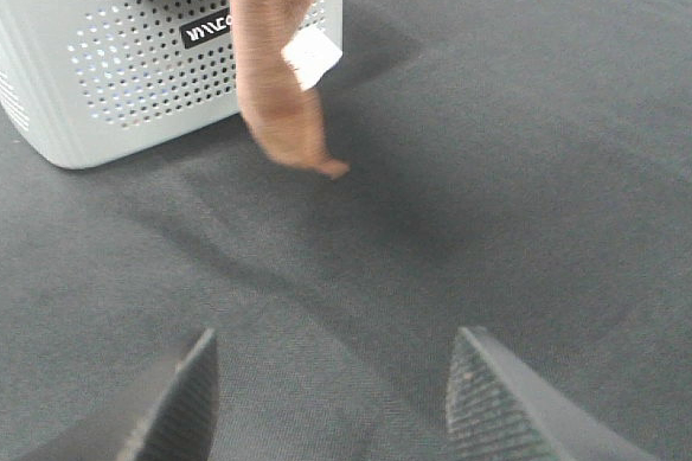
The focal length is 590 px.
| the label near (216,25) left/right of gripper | left |
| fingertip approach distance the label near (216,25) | 0.36 m |
